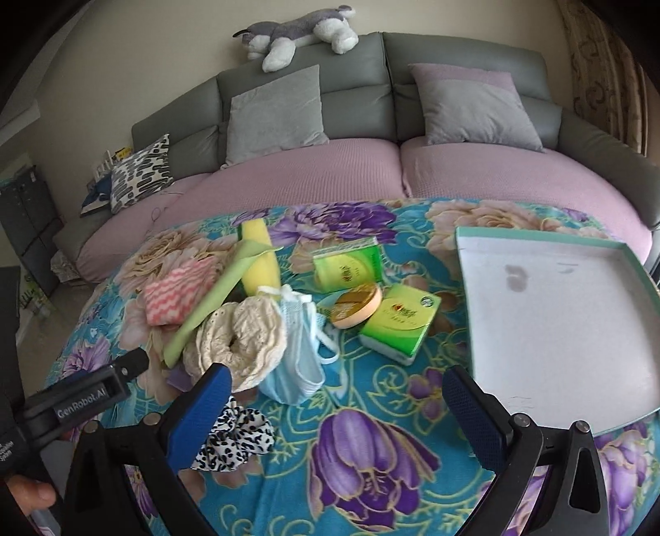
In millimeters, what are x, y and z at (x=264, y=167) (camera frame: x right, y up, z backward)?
(-199, 353, -643)

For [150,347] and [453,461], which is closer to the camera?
[453,461]

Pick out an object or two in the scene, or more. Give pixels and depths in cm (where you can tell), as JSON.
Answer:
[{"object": "table", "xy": [371, 474], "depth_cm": 14.0}, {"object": "tray", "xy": [553, 330]}]

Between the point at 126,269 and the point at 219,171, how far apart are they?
0.54m

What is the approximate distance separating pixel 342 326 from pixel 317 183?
383 millimetres

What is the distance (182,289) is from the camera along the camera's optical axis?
27.6 centimetres

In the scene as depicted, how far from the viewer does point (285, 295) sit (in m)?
0.19

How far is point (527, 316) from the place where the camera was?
188 mm

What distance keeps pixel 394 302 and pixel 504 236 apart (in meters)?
0.17

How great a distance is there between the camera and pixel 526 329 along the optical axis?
0.18 metres

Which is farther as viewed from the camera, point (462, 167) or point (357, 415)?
point (462, 167)

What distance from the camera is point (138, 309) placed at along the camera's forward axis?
0.994 feet

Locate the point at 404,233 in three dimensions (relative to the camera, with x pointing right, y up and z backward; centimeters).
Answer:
(9.0, 7.5, -31.2)

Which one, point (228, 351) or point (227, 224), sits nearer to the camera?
point (228, 351)

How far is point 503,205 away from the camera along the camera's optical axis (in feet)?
1.08

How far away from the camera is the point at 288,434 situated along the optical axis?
0.561 ft

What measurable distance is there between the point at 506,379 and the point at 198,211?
26.24 inches

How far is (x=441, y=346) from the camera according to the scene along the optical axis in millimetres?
197
